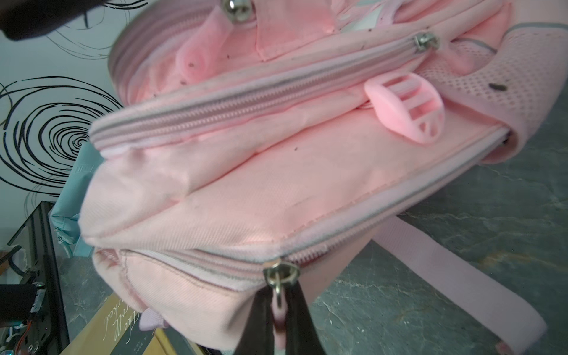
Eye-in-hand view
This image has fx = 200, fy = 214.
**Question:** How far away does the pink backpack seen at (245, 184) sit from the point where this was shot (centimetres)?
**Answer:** Approximately 8.2 cm.

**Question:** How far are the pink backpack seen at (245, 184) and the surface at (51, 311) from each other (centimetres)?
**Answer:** About 52.0 cm, straight-line.

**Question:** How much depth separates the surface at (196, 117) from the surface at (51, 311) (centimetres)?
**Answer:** That's about 27.0 cm.

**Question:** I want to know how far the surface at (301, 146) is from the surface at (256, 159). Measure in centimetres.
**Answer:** Looks like 2.1 cm.

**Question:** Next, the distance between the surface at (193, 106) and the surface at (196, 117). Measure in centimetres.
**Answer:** They're about 0.4 cm apart.

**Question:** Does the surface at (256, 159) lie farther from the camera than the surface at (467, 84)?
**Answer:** no

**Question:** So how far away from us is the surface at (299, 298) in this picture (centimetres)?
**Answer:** Estimated at 7.6 cm.

